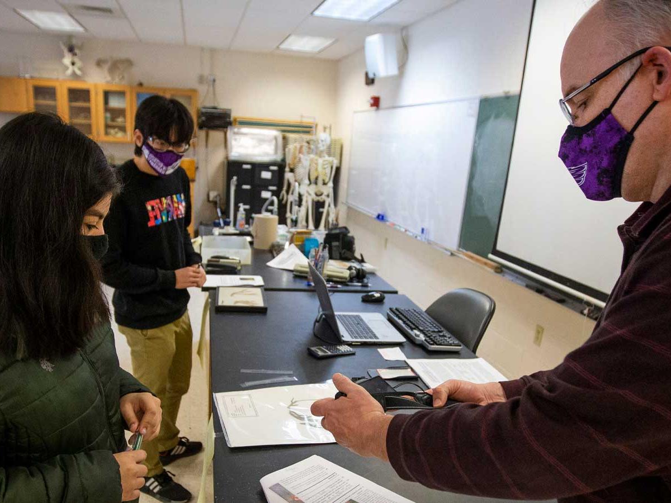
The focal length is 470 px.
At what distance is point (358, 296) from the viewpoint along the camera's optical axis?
7.82 feet

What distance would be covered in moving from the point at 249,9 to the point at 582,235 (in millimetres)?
3498

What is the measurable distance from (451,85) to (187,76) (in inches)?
159

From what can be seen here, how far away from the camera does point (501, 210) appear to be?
3122 millimetres

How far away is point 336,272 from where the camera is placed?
2624 mm

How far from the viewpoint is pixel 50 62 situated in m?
5.91

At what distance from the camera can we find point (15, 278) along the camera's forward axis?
2.54 ft

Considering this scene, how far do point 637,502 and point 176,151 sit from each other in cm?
172

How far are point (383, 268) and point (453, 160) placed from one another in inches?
72.1

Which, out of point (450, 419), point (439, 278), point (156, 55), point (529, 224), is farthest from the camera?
point (156, 55)

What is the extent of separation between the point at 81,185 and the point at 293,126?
6160 millimetres

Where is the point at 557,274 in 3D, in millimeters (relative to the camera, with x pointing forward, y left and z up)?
(2644, -1196, -126)

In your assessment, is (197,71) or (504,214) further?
(197,71)

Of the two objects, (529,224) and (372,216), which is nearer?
(529,224)

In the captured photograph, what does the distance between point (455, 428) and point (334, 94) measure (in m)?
6.72

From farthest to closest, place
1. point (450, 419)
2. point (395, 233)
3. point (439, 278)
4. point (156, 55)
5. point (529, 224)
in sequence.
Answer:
point (156, 55) > point (395, 233) > point (439, 278) > point (529, 224) > point (450, 419)

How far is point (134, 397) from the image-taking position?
1164mm

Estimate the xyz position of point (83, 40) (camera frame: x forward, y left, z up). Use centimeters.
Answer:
(588, 329, 274)

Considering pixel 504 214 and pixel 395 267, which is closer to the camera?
pixel 504 214

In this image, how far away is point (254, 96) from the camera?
21.8ft

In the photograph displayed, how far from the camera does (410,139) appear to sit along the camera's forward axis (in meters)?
4.44

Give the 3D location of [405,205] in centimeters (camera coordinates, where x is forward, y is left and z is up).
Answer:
(449, -65, 43)

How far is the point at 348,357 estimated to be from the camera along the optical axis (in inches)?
65.1
